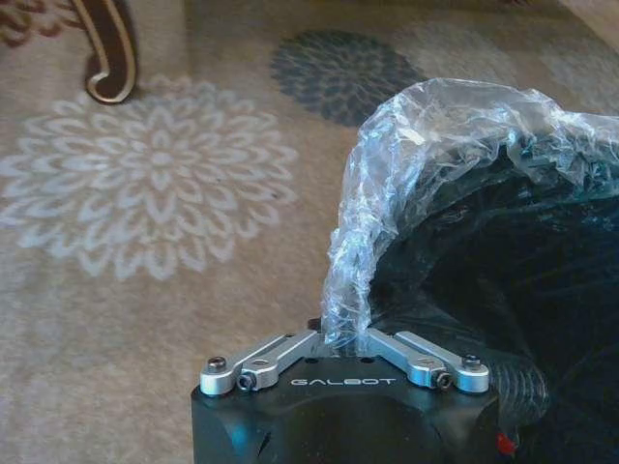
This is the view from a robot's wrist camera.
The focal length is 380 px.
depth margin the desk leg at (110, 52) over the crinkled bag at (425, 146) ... 44.2 cm.
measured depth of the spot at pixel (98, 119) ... 64.6 cm.
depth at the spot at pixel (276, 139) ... 69.6 cm.
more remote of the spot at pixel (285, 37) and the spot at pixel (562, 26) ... The spot at pixel (562, 26).
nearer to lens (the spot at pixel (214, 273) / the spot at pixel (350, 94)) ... The spot at pixel (214, 273).
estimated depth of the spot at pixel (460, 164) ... 16.5 cm.
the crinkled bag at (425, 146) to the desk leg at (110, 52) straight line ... 62.9 cm.
